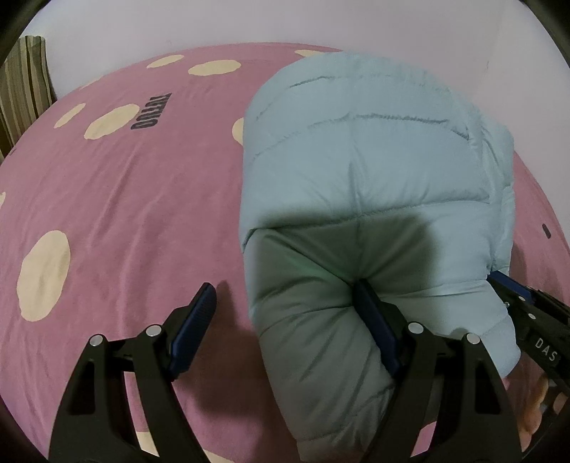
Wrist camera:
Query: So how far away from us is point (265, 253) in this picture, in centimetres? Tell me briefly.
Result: Along the camera's viewing axis, point (265, 253) is 9.3 cm out.
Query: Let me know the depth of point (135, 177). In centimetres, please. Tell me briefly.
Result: The z-distance from the camera to point (135, 177) is 15.9 cm.
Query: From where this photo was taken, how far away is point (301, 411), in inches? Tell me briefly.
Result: The camera sees point (301, 411) at a depth of 2.5 in.
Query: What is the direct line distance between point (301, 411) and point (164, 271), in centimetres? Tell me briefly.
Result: Point (301, 411) and point (164, 271) sit about 10.8 cm from each other.
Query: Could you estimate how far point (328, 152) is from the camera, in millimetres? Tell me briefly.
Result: Point (328, 152) has a depth from the camera of 93 mm.
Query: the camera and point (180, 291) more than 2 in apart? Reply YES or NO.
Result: YES
